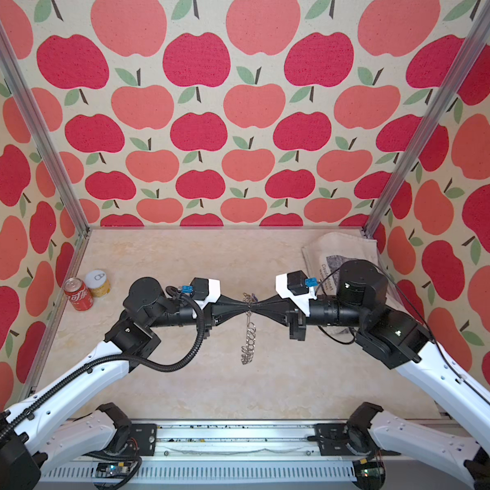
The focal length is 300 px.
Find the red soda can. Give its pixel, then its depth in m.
(80, 296), 0.931 m
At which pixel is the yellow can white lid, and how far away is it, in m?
(96, 280), 1.012 m
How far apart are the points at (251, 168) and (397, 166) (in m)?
0.504
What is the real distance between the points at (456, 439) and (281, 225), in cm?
88.5
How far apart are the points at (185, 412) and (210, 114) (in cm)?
87.8
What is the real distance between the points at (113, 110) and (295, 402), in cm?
100.8
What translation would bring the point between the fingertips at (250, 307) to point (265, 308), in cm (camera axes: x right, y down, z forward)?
2.3, -0.4, -2.5
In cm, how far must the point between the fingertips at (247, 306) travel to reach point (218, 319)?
6.4
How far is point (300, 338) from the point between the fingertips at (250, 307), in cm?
10.6
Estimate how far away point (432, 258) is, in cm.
92.3
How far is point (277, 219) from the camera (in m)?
1.249
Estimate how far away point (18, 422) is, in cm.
41.2
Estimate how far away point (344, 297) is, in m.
0.497
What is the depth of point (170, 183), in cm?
112.9
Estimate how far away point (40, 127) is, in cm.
93.5
